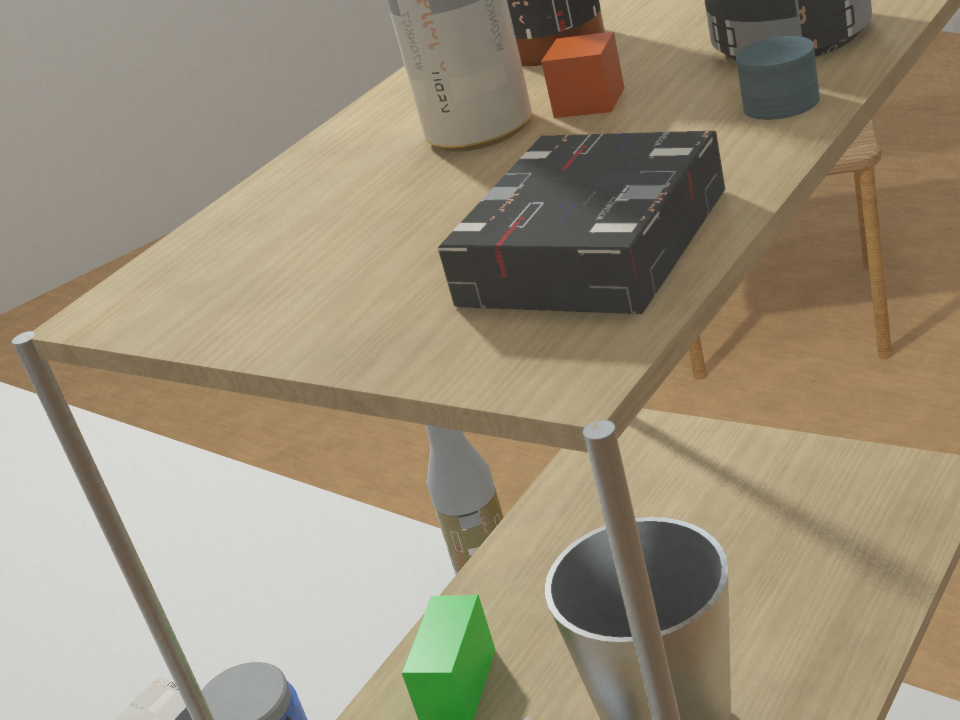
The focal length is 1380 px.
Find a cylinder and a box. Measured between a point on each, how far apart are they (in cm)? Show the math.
Cylinder: pixel (778, 77), depth: about 57.9 cm
Box: pixel (585, 223), depth: about 48.7 cm
Gap across the image: about 11.3 cm
Depth gap = 57.9 - 48.7 = 9.2 cm
Straight-line distance = sqrt(gap across the image^2 + depth gap^2) = sqrt(11.3^2 + 9.2^2) = 14.6 cm
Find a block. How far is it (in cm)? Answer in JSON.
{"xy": [449, 659], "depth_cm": 74.1}
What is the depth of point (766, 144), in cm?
57.1
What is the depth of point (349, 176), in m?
0.649
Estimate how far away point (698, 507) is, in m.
0.869
